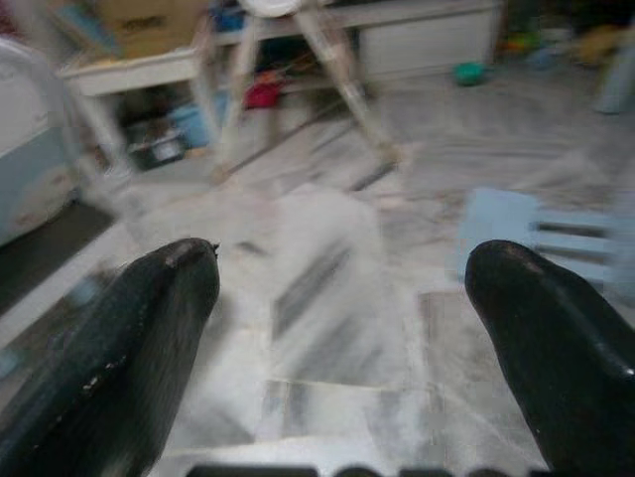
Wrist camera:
Input: How far is pixel (421,352) from where the picture was taken in cm?
Output: 88.5 cm.
Input: Nearer to camera: pixel (274,455), or pixel (516,244)?
Output: Pixel (516,244).
Input: What's the front-to-back distance from pixel (251,456) to pixel (259,337), relative to the camera in cm?
Output: 18.2 cm.
Input: What depth would a depth sensor at the camera report for pixel (303,284) in cm?
Output: 105.7 cm.
Input: How far are pixel (303,284) and pixel (251,456) from each other in cm?
Output: 41.7 cm.
Input: How far from the camera would you say pixel (409,435) is in cm?
Output: 77.2 cm.
Input: What's the spatial distance between pixel (259,337) and pixel (516,244) in cm?
Output: 92.6 cm.
